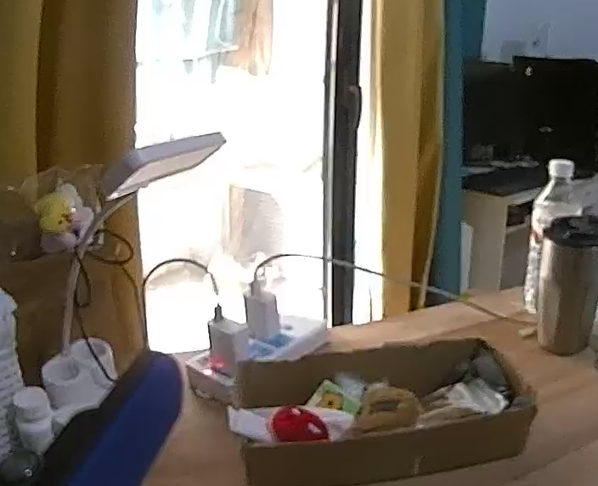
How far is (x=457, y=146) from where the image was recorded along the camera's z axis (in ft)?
4.343

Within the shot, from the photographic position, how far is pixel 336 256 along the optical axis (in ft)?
5.212

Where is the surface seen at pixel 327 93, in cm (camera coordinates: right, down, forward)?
(7.5, -42.3, 144.1)

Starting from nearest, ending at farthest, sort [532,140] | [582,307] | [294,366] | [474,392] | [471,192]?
1. [474,392]
2. [294,366]
3. [582,307]
4. [471,192]
5. [532,140]

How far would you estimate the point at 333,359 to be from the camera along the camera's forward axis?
0.512 metres

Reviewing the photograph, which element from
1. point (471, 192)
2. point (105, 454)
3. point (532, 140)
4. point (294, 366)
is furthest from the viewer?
point (532, 140)

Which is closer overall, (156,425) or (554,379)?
(156,425)

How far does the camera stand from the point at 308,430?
0.405 meters

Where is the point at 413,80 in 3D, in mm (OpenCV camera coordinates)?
(258, -376, 1141)

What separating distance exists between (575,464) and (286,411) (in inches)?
10.78

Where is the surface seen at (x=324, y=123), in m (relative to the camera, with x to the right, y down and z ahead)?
(0.071, -0.344, 1.481)

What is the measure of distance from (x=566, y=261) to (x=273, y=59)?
57.57 inches

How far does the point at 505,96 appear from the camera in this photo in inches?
74.60

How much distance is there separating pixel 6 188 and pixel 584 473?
66.3cm

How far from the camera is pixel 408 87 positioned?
1.148m

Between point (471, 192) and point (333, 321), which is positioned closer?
point (471, 192)

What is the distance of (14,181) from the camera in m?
0.559

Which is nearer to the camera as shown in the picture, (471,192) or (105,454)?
(105,454)

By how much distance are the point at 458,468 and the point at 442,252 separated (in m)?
1.015

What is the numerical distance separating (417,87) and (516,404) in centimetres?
90.0

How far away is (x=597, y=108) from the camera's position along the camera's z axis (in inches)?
68.75

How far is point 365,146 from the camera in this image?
1.466 metres

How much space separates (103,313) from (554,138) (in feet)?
6.161
